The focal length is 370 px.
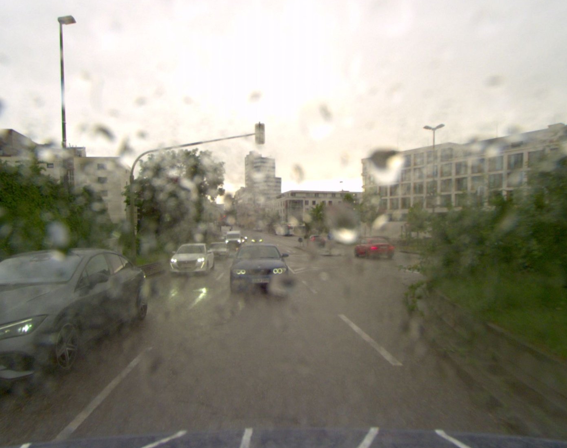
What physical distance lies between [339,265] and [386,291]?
9.79 meters

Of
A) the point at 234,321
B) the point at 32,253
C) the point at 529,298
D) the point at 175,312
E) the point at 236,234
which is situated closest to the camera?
the point at 529,298

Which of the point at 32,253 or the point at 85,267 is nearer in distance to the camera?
the point at 85,267

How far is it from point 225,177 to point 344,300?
27955mm

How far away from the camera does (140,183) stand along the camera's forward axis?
1290 inches

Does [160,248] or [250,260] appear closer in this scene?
[250,260]

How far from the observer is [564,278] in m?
4.27

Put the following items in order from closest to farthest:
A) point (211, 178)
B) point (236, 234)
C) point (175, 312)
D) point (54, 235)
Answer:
point (175, 312)
point (54, 235)
point (211, 178)
point (236, 234)

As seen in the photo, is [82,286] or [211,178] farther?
[211,178]

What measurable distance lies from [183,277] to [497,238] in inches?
494

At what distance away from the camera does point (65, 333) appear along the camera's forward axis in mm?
4152

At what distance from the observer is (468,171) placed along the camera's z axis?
79989 mm

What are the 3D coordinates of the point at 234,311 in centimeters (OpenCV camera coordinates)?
(-122, 205, 850)

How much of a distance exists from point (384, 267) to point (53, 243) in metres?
15.0

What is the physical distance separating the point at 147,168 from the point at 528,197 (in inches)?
1309

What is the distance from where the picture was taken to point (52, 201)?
12.4 metres

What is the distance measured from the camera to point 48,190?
1212cm

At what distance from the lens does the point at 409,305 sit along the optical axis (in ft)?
27.3

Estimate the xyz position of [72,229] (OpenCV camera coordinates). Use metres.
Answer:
(-7.98, 0.21, 13.11)

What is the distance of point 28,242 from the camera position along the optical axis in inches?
388

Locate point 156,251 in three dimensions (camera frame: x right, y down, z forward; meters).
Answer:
(-9.45, 2.04, 26.12)

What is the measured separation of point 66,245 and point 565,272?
42.4ft

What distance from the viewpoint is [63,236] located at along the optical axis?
11.8m
